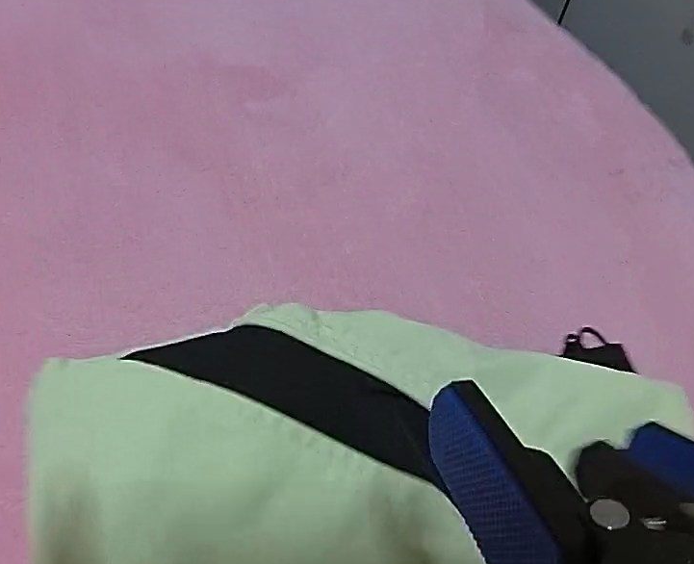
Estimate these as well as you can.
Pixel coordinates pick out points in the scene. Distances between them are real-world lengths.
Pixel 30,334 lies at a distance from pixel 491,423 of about 0.232 m.
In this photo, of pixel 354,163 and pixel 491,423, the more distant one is pixel 354,163.
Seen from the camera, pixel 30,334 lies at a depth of 0.255 m.
